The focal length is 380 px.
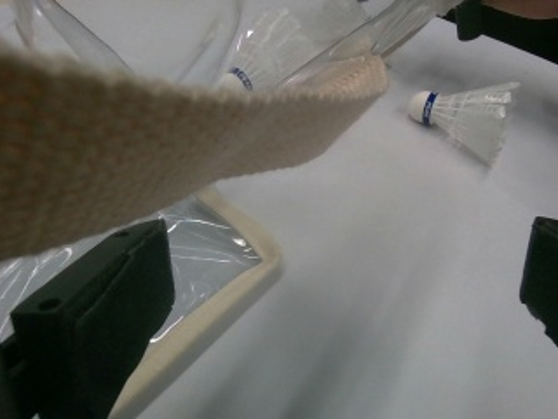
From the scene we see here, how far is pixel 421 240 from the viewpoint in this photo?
219 millimetres

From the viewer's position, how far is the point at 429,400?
0.504ft

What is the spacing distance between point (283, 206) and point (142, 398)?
12.0 cm

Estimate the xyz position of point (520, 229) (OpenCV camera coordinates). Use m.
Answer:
(0.161, 0.013, 0.239)

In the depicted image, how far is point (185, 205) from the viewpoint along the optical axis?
7.65 inches

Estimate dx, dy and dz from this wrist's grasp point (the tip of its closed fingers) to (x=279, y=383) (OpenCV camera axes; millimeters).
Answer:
(-18, 62, 39)

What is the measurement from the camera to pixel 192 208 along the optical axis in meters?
0.194

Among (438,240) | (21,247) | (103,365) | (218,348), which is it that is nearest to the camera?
(21,247)

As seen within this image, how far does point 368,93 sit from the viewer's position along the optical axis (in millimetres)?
79

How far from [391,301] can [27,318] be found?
16.1 centimetres

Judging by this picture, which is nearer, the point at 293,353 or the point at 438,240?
the point at 293,353

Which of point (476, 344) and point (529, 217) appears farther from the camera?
point (529, 217)

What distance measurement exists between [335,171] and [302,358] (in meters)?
0.130

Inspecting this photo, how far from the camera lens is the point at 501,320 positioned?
0.187 metres

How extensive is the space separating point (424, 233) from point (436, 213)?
0.075 ft

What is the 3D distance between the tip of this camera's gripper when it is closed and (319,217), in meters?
0.107

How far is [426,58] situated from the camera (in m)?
0.418

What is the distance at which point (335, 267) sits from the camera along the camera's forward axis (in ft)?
0.641

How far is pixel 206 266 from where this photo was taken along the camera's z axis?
0.587 feet

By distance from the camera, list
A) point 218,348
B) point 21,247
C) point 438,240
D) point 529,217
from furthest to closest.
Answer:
point 529,217, point 438,240, point 218,348, point 21,247

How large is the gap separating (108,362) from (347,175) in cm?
20.3

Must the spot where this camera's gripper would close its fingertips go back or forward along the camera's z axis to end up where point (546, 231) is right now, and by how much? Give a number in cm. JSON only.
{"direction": "back", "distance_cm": 3.5}

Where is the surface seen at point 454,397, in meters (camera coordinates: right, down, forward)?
(0.075, 0.081, 0.156)

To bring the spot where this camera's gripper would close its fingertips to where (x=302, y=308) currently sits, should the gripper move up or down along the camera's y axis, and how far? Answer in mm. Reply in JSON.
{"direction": "down", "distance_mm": 38}

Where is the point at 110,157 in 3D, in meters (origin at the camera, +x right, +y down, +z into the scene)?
(-0.016, -0.005, 0.037)

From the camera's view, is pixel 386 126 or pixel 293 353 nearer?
pixel 293 353

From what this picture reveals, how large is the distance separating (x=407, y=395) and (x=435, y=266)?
7.7cm
